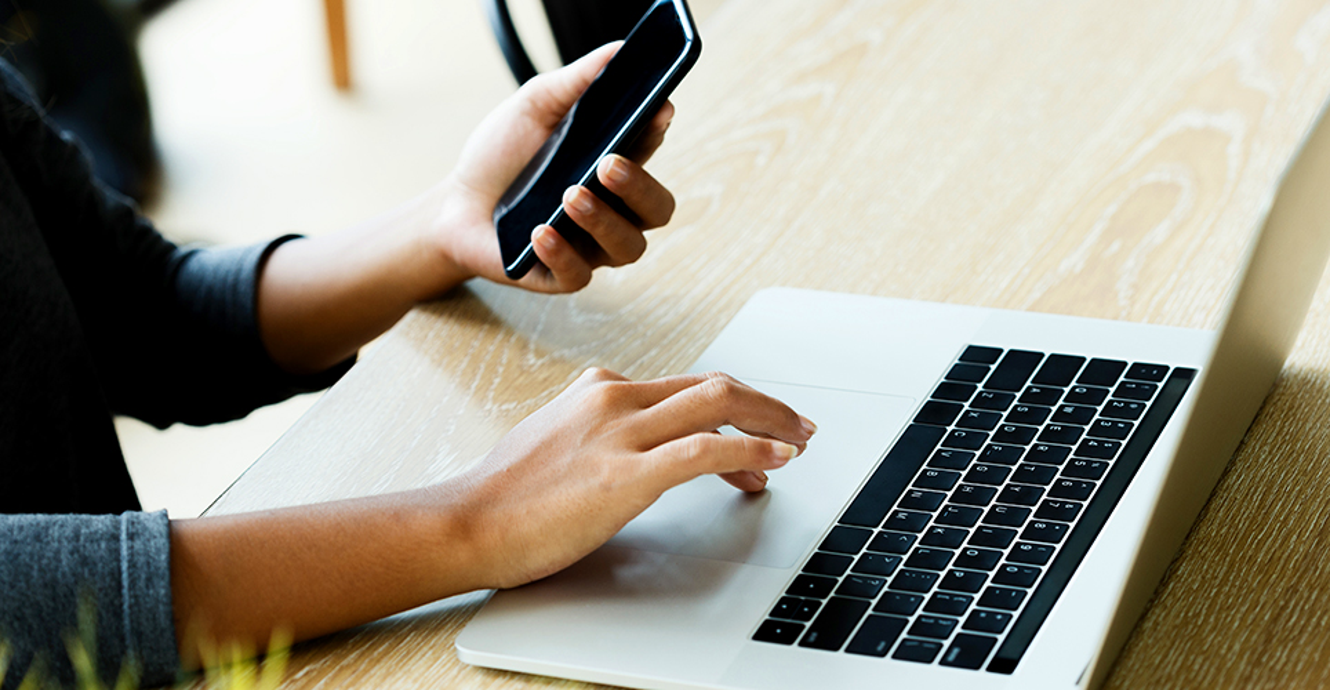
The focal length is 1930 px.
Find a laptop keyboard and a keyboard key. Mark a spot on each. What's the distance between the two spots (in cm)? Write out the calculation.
Laptop keyboard: at (980, 511), depth ≈ 92.0 cm
Keyboard key: at (893, 475), depth ≈ 96.2 cm
Difference across the image ≈ 3.9 cm
Depth difference = 96.2 − 92.0 = 4.2 cm
Straight-line distance = √(difference across the image² + depth difference²) = √(3.9² + 4.2²) = 5.7 cm
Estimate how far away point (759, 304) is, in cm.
114.4
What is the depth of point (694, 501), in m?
0.96
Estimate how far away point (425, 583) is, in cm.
92.0
